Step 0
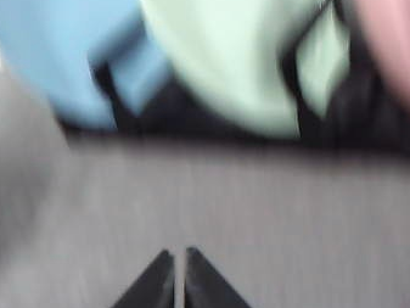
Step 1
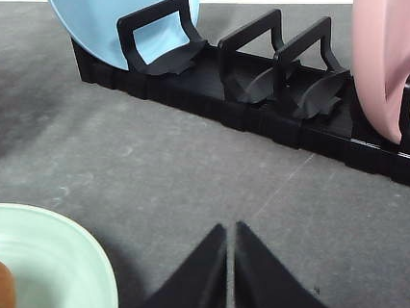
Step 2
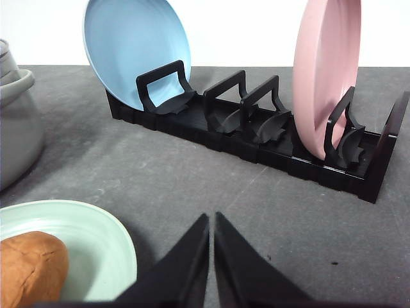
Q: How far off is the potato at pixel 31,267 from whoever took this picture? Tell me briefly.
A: Roughly 189 mm.
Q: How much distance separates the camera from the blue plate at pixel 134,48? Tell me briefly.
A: Roughly 471 mm.
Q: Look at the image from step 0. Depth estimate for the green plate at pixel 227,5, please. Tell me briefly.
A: Estimated at 394 mm.
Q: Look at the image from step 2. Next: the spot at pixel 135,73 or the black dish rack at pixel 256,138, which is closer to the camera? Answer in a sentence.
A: The black dish rack at pixel 256,138 is closest.
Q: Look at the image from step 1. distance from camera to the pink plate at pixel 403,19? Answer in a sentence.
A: It's 348 mm away.
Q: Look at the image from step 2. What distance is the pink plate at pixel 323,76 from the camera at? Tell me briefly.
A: Around 352 mm.
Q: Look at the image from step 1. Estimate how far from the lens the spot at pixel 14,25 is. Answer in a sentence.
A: It's about 671 mm away.
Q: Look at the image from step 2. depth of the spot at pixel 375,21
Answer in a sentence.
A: It's 610 mm away.
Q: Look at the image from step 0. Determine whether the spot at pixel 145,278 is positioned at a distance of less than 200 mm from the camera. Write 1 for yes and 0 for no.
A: 1
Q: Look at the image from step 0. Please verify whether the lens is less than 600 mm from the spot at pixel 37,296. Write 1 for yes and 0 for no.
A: 1
